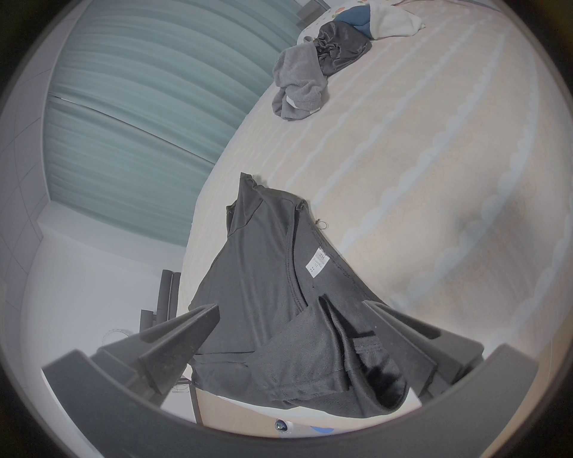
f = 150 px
Depth check: which is nearer the camera, the spot at (x=176, y=181) or the spot at (x=258, y=154)?
The spot at (x=258, y=154)
What's the distance from my viewpoint to the spot at (x=165, y=210)?
1644 millimeters
Checking: how far is the spot at (x=362, y=102) from my camera right now?
191 millimeters
In this picture, how far from the camera is the spot at (x=294, y=289)?
188 millimeters
Need depth of the spot at (x=352, y=94) from the camera.
212 millimeters
What's the z-distance of the spot at (x=383, y=110) from the camera?
158 millimeters
Measure the straight-line distance from the spot at (x=383, y=110) to the spot at (x=352, y=94).
98 millimeters
